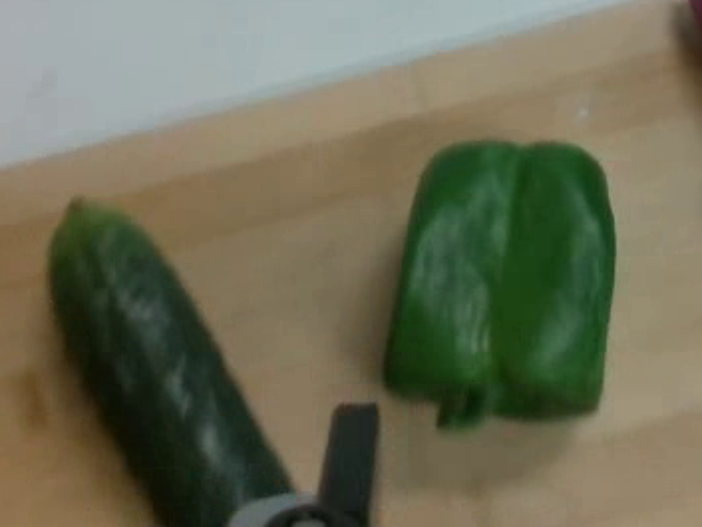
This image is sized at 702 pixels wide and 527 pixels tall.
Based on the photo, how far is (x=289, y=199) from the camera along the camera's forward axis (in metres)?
0.402

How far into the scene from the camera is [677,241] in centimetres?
38.7

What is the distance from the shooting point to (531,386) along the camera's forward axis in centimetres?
32.6

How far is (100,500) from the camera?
384mm

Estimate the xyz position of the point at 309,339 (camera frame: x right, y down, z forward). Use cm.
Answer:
(-1.3, 2.4, 39.0)

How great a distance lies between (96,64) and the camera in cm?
42.4

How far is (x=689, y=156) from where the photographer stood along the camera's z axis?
0.394m

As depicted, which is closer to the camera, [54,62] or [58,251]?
[58,251]

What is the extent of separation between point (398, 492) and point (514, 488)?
0.036 m

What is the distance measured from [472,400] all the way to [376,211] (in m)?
0.086

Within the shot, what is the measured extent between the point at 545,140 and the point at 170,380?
0.147 m

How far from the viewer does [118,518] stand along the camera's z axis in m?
0.382

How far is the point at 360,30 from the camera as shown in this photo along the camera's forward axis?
420 millimetres

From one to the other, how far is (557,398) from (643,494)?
0.201 feet

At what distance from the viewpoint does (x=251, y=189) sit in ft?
1.323

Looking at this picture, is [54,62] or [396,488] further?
[54,62]

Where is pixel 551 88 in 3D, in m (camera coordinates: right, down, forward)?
(0.068, -0.060, 0.403)

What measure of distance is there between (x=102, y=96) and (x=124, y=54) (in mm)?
17

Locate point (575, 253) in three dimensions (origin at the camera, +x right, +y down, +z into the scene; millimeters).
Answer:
(62, -3, 329)

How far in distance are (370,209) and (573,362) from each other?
4.00 inches
